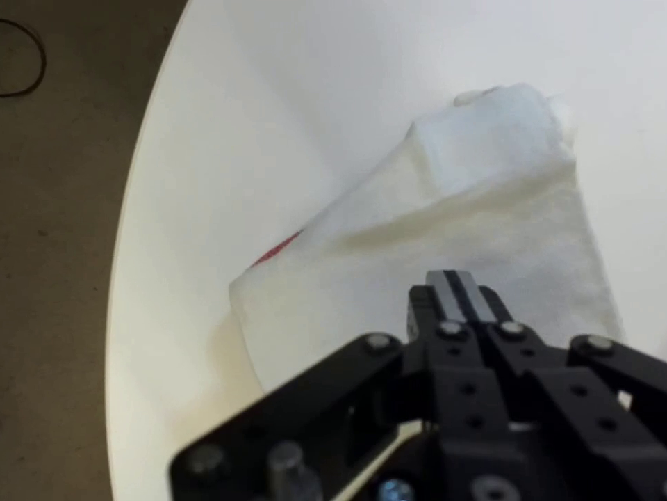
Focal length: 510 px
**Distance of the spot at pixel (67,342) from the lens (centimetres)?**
Roughly 98.9 centimetres from the viewpoint.

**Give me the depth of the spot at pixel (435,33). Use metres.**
Its depth is about 0.251 metres.

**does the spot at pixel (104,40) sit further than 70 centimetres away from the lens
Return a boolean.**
True

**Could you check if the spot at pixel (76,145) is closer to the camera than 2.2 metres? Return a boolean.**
True

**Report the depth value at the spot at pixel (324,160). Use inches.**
Somewhere near 10.1 inches.

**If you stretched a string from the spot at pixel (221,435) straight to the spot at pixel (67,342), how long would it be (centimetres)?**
102.8 centimetres or so.

